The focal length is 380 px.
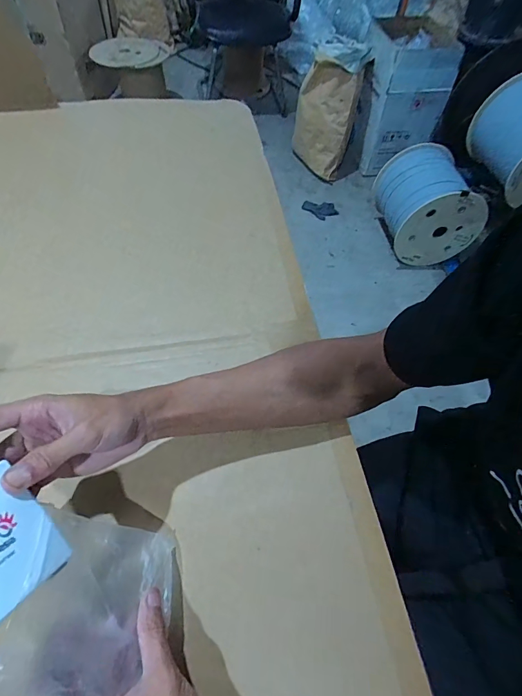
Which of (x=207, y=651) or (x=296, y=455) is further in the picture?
(x=296, y=455)

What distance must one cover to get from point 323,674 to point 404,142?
79.99 inches

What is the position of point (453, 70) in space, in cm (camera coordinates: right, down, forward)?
(80.4, -116.0, 160.9)

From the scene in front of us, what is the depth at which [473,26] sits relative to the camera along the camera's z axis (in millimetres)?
1569

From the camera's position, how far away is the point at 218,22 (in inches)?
70.04

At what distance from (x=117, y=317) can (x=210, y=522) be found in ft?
0.94

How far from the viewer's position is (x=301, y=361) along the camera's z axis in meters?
0.41

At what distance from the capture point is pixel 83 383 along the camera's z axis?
45.7 cm

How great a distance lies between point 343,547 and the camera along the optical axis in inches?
14.67

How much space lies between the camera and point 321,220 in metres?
1.74

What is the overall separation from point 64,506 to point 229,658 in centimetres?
20.7

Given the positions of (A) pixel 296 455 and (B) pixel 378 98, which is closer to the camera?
(A) pixel 296 455

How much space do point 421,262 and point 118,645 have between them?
5.353ft

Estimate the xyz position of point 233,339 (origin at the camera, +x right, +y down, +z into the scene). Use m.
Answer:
(-0.036, -0.011, 0.501)

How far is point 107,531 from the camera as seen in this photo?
0.32 meters

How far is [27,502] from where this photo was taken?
0.904ft

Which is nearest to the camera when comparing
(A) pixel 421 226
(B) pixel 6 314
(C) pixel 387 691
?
(C) pixel 387 691

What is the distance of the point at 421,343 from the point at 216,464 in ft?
0.79

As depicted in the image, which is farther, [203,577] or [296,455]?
[296,455]

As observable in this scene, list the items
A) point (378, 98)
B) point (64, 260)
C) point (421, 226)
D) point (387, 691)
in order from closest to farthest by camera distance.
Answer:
point (387, 691) < point (64, 260) < point (421, 226) < point (378, 98)

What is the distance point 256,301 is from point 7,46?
675mm

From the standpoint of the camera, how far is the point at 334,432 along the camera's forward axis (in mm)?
430

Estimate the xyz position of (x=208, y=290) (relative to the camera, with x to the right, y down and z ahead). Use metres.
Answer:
(-0.074, -0.080, 0.542)
